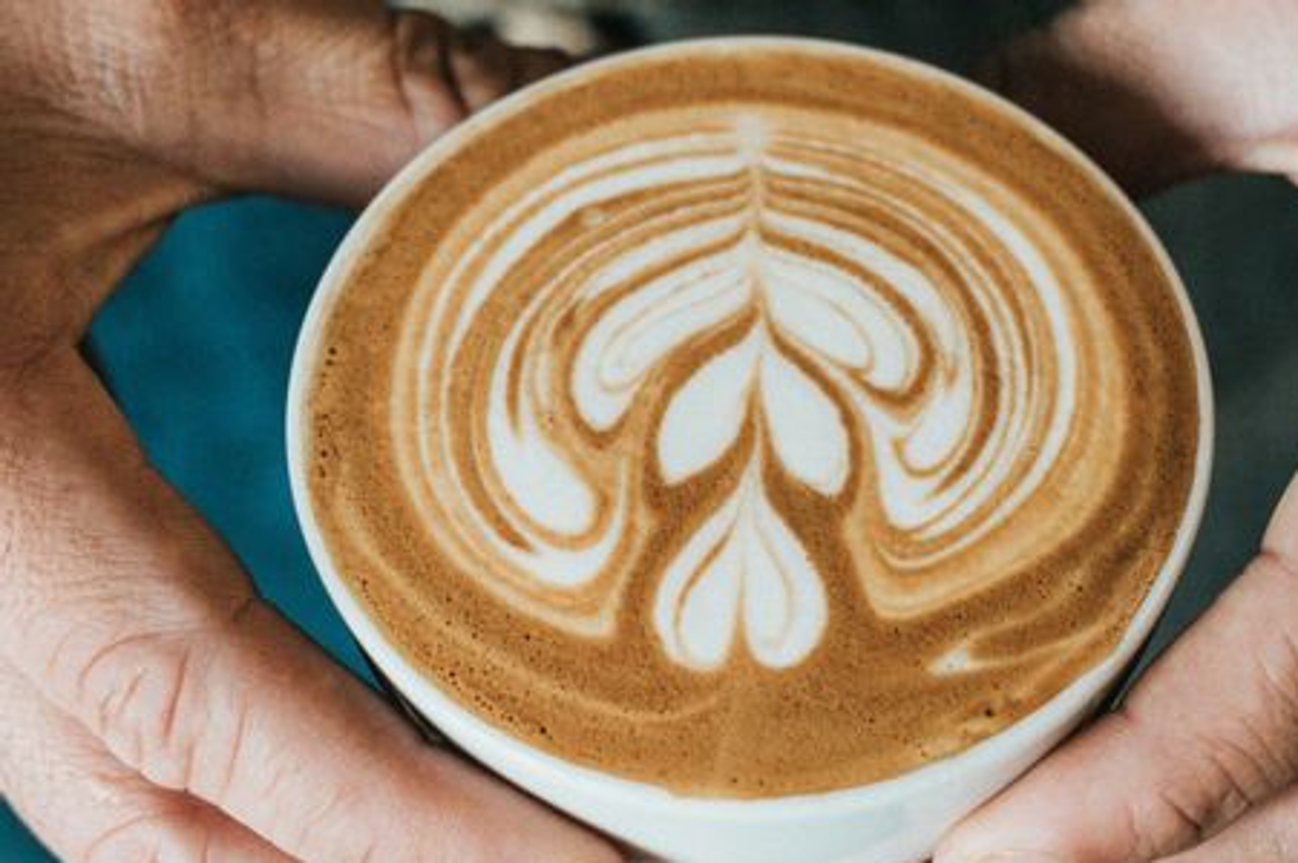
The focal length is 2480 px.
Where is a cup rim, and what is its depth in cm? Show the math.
Pixel: (631, 786)
Edge pixels: (286, 432), (1201, 510)
Span in pixels = sqrt((1201 - 286)**2 + (510 - 432)**2) = 918 px
True span ~ 9.7 cm
Distance = focal length * true span / span in pixels = 2480 * 9.7 / 918 = 26.2 cm
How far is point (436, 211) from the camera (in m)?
0.292
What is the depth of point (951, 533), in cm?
27.4
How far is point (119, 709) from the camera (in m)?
0.283
